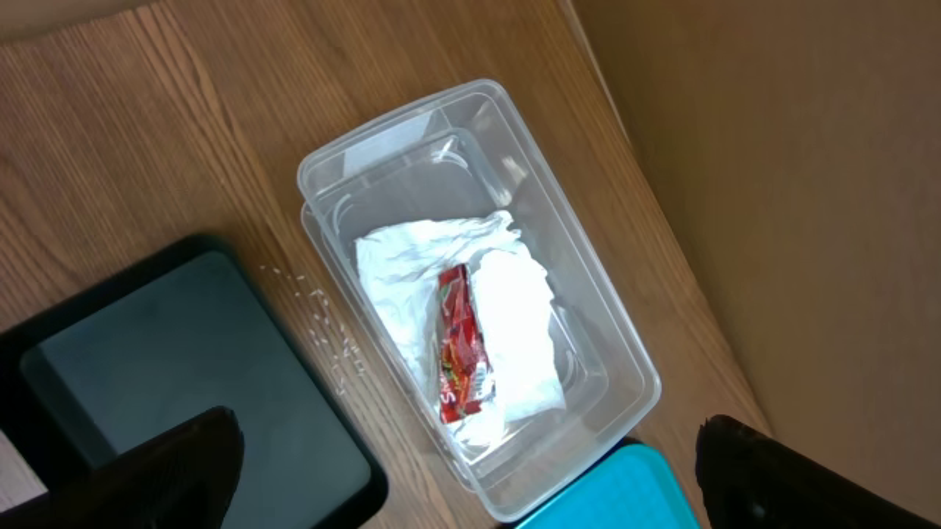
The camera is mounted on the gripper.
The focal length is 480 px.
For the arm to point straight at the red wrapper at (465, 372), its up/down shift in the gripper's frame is 191 millimetres down.
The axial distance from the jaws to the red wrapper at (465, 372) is 258 millimetres.
